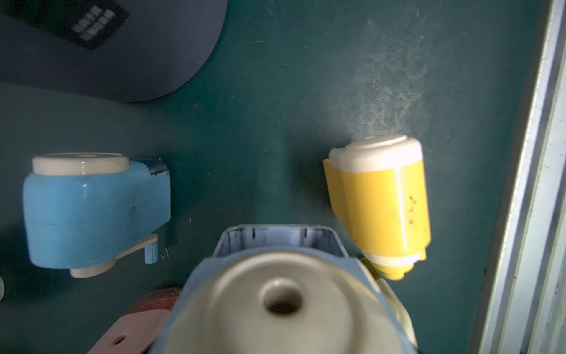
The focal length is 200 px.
camera to the point at x=399, y=137 distance pls
A) 109mm
B) 225mm
C) 76mm
D) 157mm
=> A
Is the distance from the camera to the point at x=247, y=83 smaller than the distance from the camera to the point at x=111, y=224?
A) Yes
B) No
=> B
Could you check which is nearer to the camera, the point at x=379, y=209 or the point at x=177, y=254?
A) the point at x=379, y=209
B) the point at x=177, y=254
=> A
Could you check which is nearer to the camera, the point at x=486, y=32 or the point at x=59, y=194?
A) the point at x=486, y=32
B) the point at x=59, y=194
=> B
In the actual world, the point at x=111, y=224 is how far from the point at x=247, y=83?
A) 296mm
B) 146mm
=> B
From the point at x=486, y=32, how far is the point at x=177, y=254?
A) 348mm
B) 712mm
=> A
